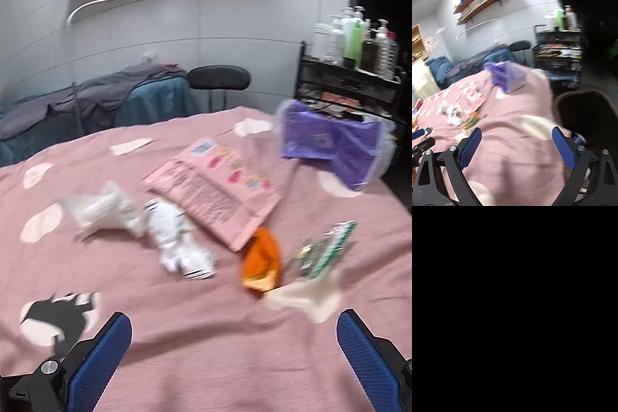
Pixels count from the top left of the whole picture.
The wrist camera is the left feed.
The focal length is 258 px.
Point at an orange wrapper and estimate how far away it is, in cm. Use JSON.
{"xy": [262, 263], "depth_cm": 24.4}
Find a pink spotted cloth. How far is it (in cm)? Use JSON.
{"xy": [234, 378], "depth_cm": 13.8}
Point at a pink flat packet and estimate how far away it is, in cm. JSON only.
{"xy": [212, 192], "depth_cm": 27.9}
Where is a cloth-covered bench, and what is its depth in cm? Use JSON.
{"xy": [79, 114], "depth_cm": 70.2}
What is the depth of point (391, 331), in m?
0.149
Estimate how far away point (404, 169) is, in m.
2.057
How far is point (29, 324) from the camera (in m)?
0.134
